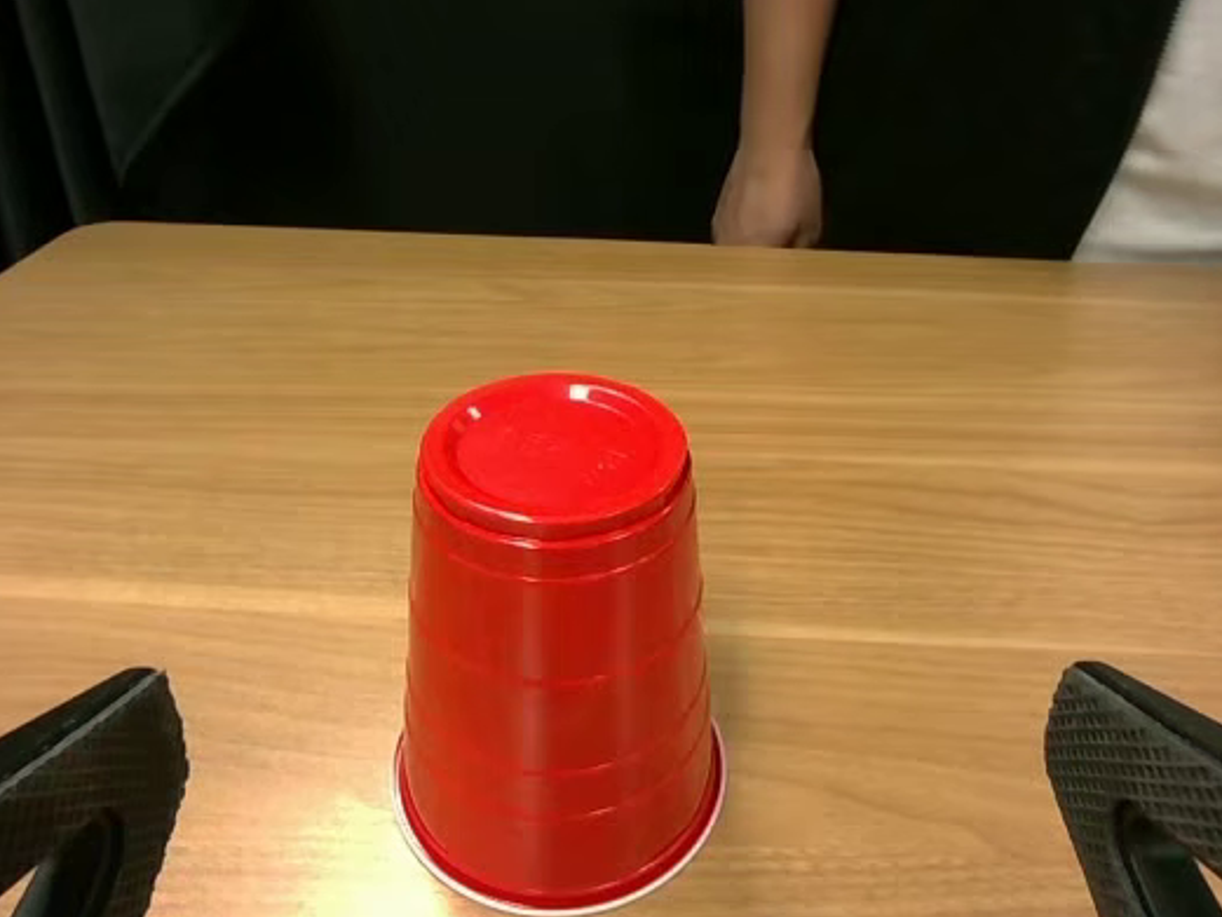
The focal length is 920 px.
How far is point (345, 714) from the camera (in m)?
0.28
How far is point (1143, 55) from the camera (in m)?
0.56
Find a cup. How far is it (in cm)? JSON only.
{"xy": [559, 758], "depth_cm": 20.5}
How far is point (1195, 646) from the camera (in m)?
0.31
